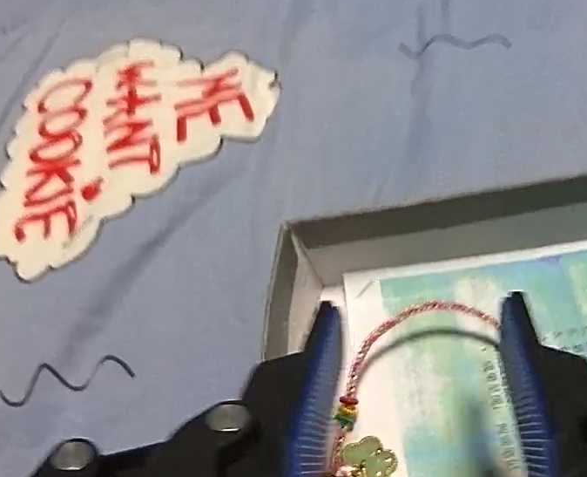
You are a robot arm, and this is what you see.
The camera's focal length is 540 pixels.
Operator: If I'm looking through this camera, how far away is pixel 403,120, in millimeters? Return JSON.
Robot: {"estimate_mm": 227}
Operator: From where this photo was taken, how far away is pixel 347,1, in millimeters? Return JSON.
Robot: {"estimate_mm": 297}
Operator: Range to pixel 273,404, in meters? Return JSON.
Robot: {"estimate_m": 0.090}
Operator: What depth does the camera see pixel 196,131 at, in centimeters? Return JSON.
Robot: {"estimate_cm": 24.5}
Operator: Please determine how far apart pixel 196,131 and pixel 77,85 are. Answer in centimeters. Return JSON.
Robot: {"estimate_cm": 9.8}
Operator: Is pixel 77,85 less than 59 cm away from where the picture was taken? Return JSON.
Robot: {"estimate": true}
